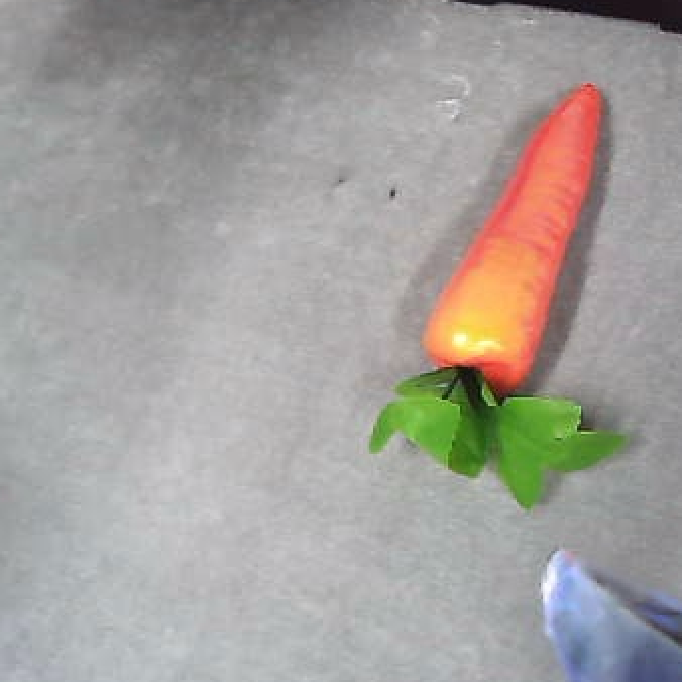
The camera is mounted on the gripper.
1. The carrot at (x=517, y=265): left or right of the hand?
right
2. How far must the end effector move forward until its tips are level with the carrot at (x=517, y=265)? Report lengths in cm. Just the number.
20.5
